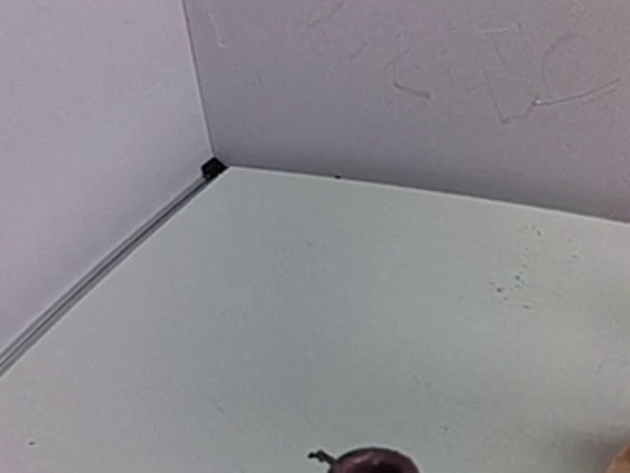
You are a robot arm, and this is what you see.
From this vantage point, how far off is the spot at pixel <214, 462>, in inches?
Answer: About 18 in from the camera.
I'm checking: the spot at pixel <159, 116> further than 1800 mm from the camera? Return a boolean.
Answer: false
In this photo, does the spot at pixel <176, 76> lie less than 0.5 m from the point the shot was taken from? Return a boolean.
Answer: false
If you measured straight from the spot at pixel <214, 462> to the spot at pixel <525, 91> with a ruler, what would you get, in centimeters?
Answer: Looks like 49 cm.
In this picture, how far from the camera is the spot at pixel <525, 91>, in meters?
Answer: I'd estimate 0.66 m.
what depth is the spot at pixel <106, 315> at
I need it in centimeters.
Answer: 63 cm, roughly.
